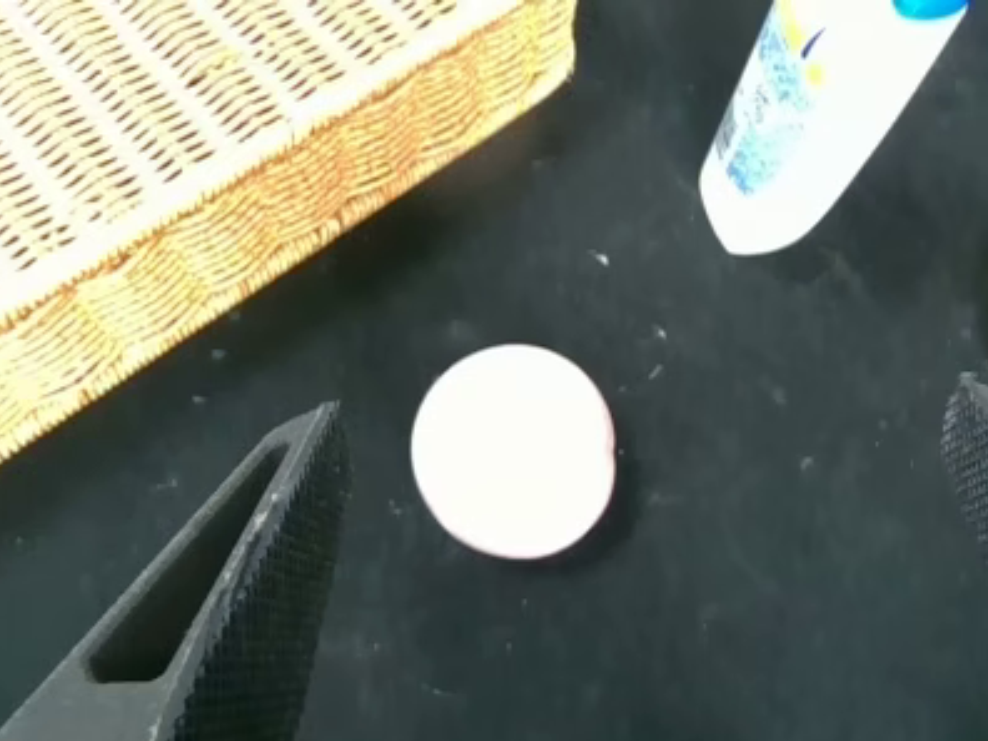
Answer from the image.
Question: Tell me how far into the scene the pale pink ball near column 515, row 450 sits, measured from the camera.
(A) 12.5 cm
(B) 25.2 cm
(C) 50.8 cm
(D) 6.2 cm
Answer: B

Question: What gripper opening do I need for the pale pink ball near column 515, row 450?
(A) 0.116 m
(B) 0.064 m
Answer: B

